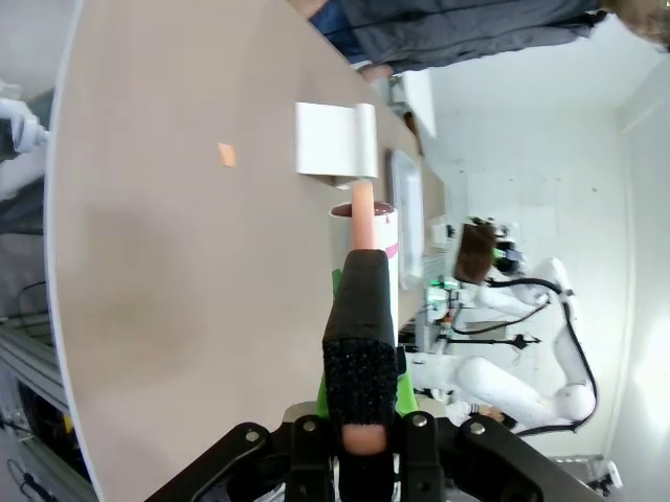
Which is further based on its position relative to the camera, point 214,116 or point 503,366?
point 503,366

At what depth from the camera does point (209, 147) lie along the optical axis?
1.135ft

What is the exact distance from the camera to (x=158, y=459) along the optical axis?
268 millimetres

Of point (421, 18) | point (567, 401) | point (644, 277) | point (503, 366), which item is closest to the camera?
point (421, 18)

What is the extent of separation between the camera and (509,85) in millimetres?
2946

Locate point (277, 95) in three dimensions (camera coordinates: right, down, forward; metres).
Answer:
(-0.074, -0.209, 0.460)

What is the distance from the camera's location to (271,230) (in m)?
0.447

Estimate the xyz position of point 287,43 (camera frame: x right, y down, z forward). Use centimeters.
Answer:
(-6.7, -30.1, 47.6)

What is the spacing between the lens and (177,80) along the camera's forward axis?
299 mm

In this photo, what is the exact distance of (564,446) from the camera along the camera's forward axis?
3.418m

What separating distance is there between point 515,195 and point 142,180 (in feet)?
12.638

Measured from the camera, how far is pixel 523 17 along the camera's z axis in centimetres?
61.6

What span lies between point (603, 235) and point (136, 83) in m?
4.055

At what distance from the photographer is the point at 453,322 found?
2.458 meters

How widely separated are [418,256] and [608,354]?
343.4cm

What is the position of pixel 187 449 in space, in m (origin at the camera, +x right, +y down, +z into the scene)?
(-0.135, 0.177, 0.301)

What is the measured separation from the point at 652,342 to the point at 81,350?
148.60 inches

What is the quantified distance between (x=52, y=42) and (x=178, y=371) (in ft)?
3.450

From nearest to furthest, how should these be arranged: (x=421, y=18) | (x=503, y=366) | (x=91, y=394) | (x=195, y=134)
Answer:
(x=91, y=394) → (x=195, y=134) → (x=421, y=18) → (x=503, y=366)

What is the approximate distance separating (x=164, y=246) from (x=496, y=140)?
3890 mm

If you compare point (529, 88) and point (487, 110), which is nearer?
point (529, 88)

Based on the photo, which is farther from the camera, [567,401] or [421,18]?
[567,401]

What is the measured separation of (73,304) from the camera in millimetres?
213
